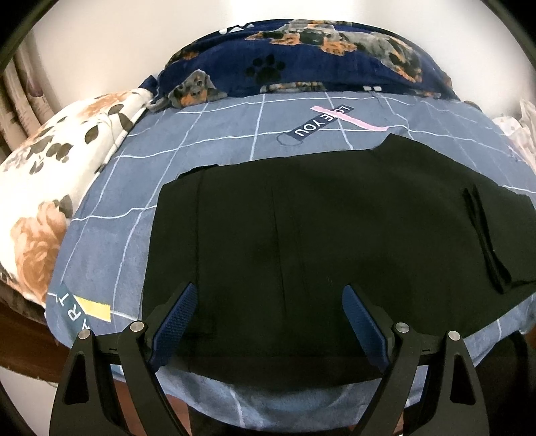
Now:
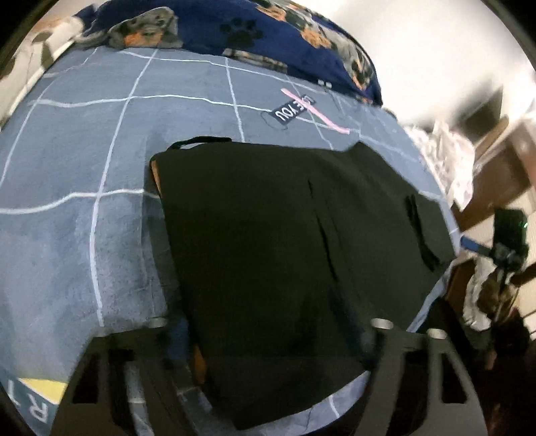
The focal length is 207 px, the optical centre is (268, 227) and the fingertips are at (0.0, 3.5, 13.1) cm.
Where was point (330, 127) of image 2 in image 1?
[362, 129]
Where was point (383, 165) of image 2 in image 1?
[424, 157]
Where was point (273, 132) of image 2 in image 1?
[282, 150]
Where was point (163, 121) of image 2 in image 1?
[193, 161]
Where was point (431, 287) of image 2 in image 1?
[498, 313]
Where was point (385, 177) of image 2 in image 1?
[426, 170]
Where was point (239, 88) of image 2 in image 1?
[266, 119]
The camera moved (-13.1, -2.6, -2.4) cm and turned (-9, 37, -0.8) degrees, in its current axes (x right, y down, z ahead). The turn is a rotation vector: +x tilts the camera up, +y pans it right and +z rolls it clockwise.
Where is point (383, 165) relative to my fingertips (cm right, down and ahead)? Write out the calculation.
In image 1: (424, 157)
Lens distortion: too large to triangulate
Estimated depth ≈ 27.7 cm
Right of the camera ≈ 17.8 cm
Down from the camera ≈ -9.6 cm
From the fingertips = (right, down, depth) - fingertips = (17.8, -9.6, 27.7) - (0.0, 3.5, 13.1) = (17.8, -13.1, 14.6) cm
Would the fingertips close on that exact spot? no
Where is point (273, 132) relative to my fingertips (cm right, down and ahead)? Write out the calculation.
In image 1: (282, 150)
Lens distortion: small
With the camera's turn undone = (282, 150) rotated by (9, -37, 0.8) degrees = (129, 88)
Parallax in x = 129 - 273 = -144 px
Pixels from centre = 129 - 268 = -139 px
Depth = (focal length * move right - pixels from centre * move ahead) / parallax = (207 * (-13.1) - (-139) * (-2.4)) / (-144) = (-2711.7 - 333.6) / (-144) = -3045.3 / (-144) = 21.1 cm
Right of the camera ≈ 0.5 cm
Down from the camera ≈ -10.4 cm
From the fingertips = (right, down, depth) - fingertips = (0.5, -10.4, 21.1) - (0.0, 3.5, 13.1) = (0.5, -13.9, 8.0) cm
Would the fingertips close on that exact spot? no
